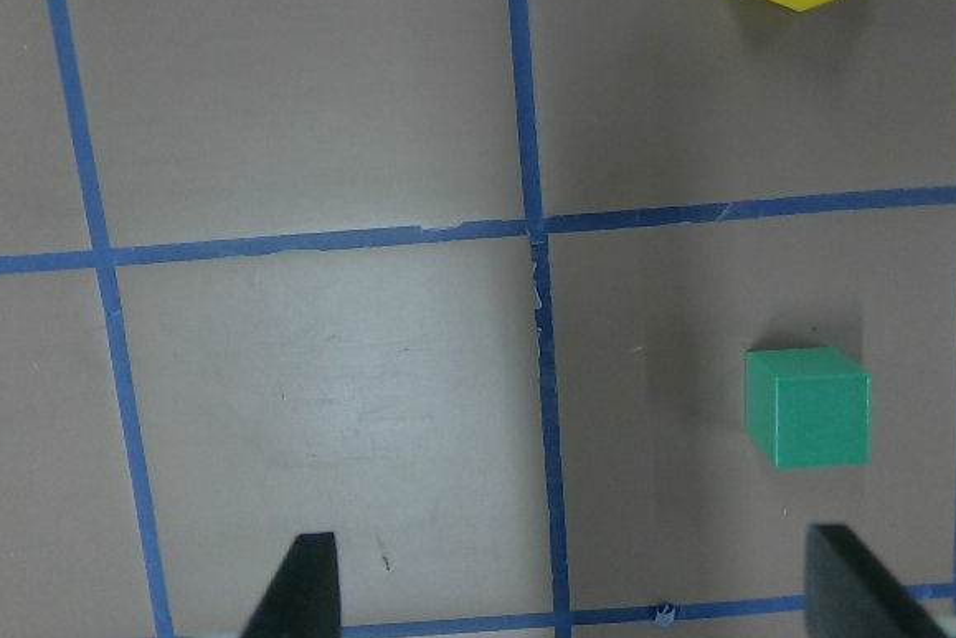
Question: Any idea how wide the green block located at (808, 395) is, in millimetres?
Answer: 63 mm

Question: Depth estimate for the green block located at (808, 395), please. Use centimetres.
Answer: 38 cm

